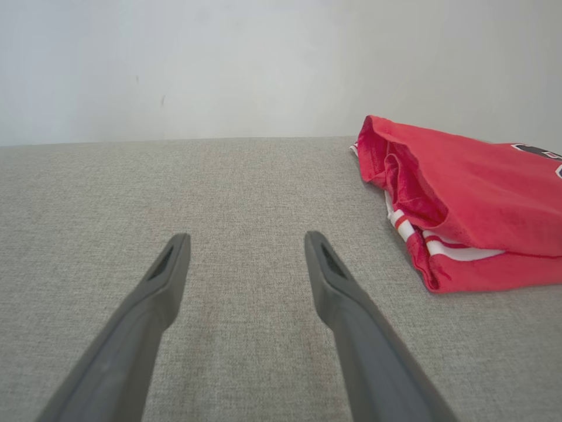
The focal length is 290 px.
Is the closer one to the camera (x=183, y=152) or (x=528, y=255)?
(x=528, y=255)

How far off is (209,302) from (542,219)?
0.685ft

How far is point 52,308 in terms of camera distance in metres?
0.144

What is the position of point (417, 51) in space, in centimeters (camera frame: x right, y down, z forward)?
(20.4, -23.8, 44.2)

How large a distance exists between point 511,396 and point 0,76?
0.685 m

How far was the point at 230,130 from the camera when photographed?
0.498 m

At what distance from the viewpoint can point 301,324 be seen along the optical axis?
0.150 metres

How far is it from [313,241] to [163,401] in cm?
9.6

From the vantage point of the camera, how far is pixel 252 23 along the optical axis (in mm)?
400

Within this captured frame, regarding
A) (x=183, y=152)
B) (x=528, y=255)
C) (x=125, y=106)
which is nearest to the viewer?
(x=528, y=255)

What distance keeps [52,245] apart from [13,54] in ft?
1.391

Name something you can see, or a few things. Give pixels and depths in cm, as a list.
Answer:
- folded red jersey (479, 199): 18.9 cm

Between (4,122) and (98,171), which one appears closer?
(98,171)

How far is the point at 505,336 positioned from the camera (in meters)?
0.155

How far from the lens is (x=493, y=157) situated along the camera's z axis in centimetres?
24.7

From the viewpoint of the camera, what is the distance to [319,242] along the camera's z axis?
0.101 m

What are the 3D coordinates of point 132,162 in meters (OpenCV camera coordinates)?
(-0.152, -0.049, 0.282)

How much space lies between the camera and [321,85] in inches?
18.22
